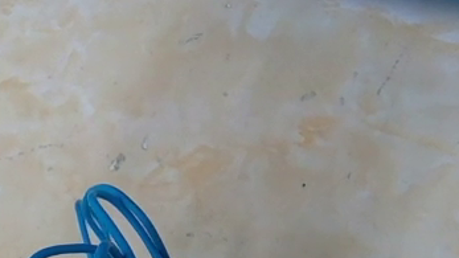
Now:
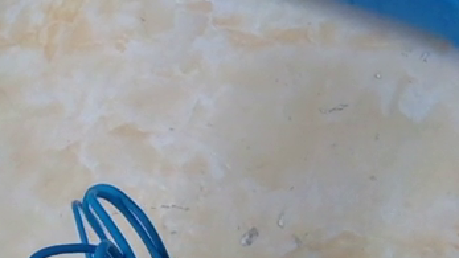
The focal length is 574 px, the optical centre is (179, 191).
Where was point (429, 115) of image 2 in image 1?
[272, 33]
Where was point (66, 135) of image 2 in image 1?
out of view
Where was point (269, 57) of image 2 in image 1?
[134, 2]
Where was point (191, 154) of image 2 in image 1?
[66, 96]
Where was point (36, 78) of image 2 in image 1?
out of view
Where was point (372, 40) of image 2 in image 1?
out of view
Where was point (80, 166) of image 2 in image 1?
out of view
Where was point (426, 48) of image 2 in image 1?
out of view
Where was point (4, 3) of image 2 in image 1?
out of view
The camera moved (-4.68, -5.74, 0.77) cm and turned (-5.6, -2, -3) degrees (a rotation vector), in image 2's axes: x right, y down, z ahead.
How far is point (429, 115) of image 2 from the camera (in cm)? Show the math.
Match in image 1: (272, 33)
Lens distortion: small
Without the rotation = (272, 33) rotated by (5.6, 2, 3) degrees = (306, -25)
Shift in y = -25 - 115 = -140 px
Pixels from centre = -25 - 191 = -216 px
Depth = (focal length * move down - pixels from centre * move ahead) / shift = (574 * (-5.74) - (-216) * 0.77) / (-140) = (-3294.76 - (-166.32)) / (-140) = -3128.44 / (-140) = 22.3 cm
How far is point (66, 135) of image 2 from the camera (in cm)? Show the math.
Match in image 1: out of view, so can't triangulate
Estimated depth ~ 29.3 cm
